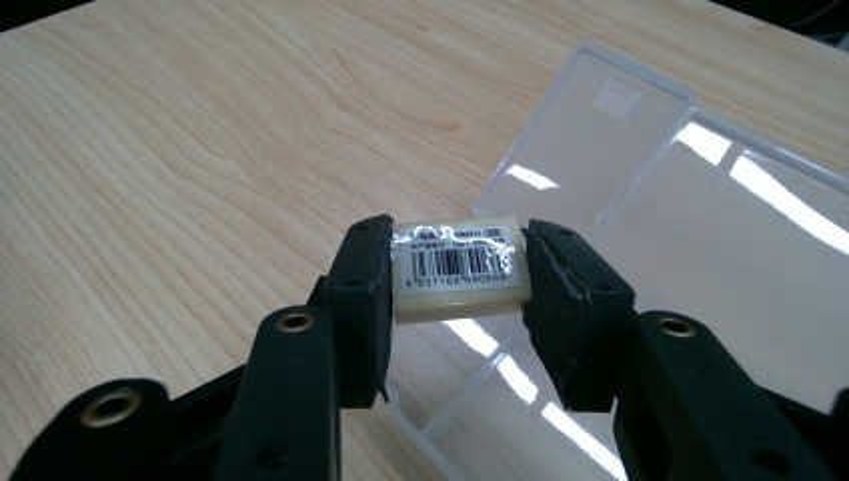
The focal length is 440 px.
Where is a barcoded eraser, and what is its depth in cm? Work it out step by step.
Position in the image: (461, 269)
Edge pixels: (458, 221), (463, 317)
Apparent size = √((463 - 458)² + (317 - 221)²) = 96 px
Real size ≈ 2.3 cm
Depth = focal length × real size / apparent size = 440 × 2.3 / 96 = 10.5 cm
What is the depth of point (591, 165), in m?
0.15
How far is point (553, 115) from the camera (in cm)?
15.7
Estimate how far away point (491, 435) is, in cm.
14.3
